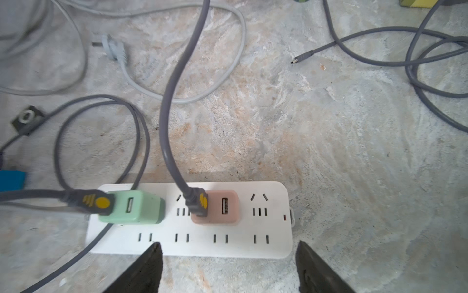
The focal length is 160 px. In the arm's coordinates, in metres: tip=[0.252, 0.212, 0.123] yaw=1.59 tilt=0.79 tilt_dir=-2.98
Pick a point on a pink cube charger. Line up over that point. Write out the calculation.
Pink cube charger: pixel (223, 206)
Where the gripper would land: (238, 232)
Offset right in the image ≈ -0.011 m
Offset up in the image ≈ 0.023 m
Image right, in the arm's axes = (cos(yaw), sin(yaw)) = (cos(1.59), sin(1.59)) = (-0.019, 1.000)
Image up, in the arm's axes = (-sin(yaw), cos(yaw)) = (-1.000, -0.019)
Move = offset right × image right + offset up × image up = -0.011 × (-0.019, 1.000) + 0.023 × (-1.000, -0.019) = (-0.023, -0.011) m
Goal = tip + move = (0.252, 0.212) + (-0.023, -0.011) = (0.229, 0.201) m
Distance to move = √((-0.023)² + (-0.011)²) = 0.025 m
Lined up before the move (within 0.02 m)? 0.025 ≥ 0.02, so no
